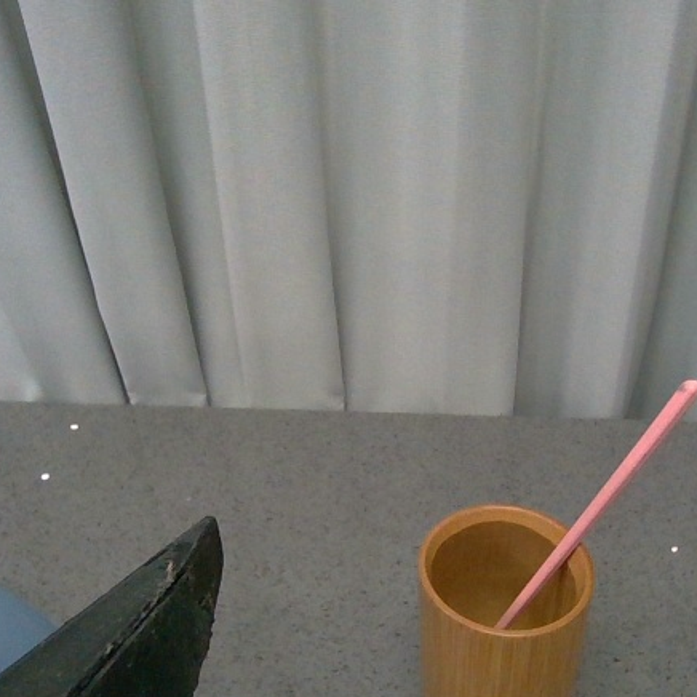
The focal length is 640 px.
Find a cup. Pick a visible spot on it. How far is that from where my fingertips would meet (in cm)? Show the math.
Where the fingertips would meet: pixel (467, 534), depth ≈ 10.0 cm
Cup: pixel (497, 683), depth ≈ 28.4 cm
Ahead = object depth - fingertip depth = 28.4 - 10.0 = 18.4 cm
Right of the fingertips ≈ 2.8 cm
Down from the fingertips ≈ 10.8 cm
Total distance = √(ahead² + right² + down²) = √(18.4² + 2.8² + 10.8²) = 21.5 cm
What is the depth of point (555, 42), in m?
0.498
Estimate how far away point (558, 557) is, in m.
0.306
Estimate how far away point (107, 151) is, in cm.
50.8
